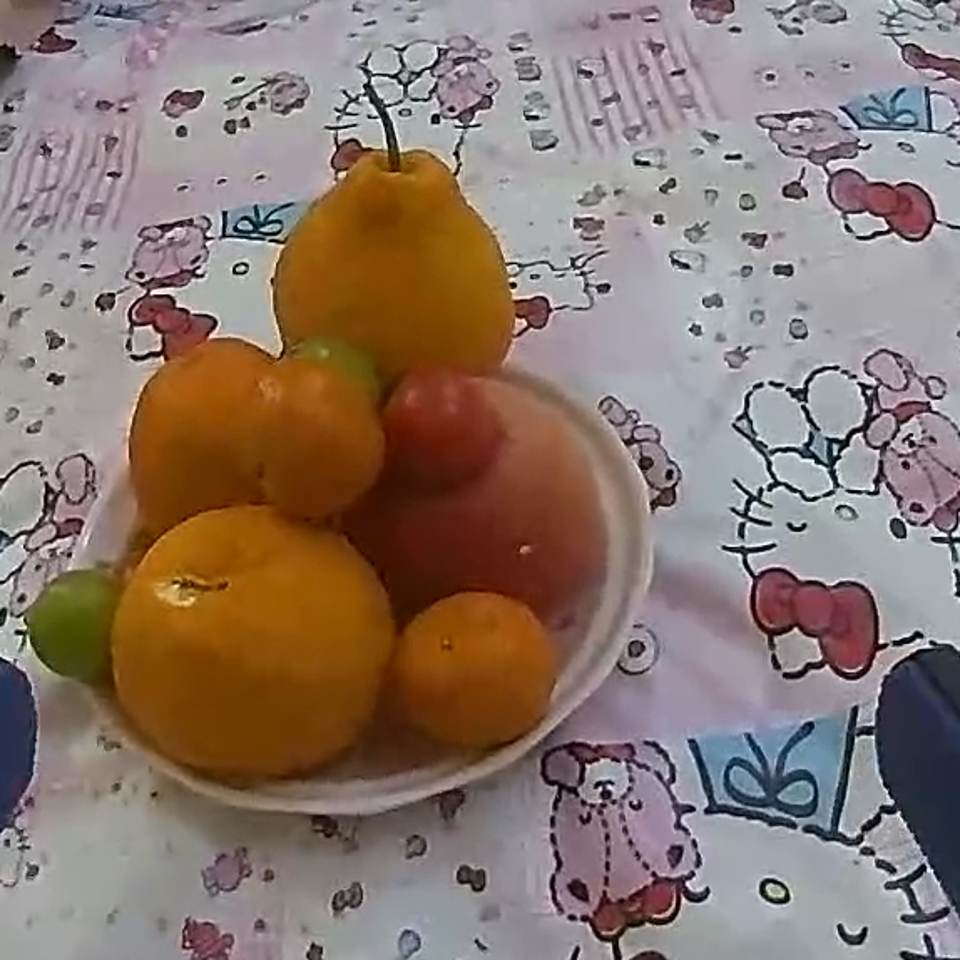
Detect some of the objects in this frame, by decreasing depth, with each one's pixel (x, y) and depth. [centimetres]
yellow pear-shaped fruit: [393, 263]; 33.0 cm
orange citrus fruit: [193, 435]; 32.1 cm
red apple: [529, 527]; 29.8 cm
small red fruit: [442, 428]; 29.8 cm
green lime: [69, 626]; 29.2 cm
white plate: [393, 768]; 28.0 cm
orange citrus fruit: [321, 437]; 27.6 cm
orange citrus fruit: [474, 669]; 26.6 cm
orange citrus fruit: [248, 643]; 25.7 cm

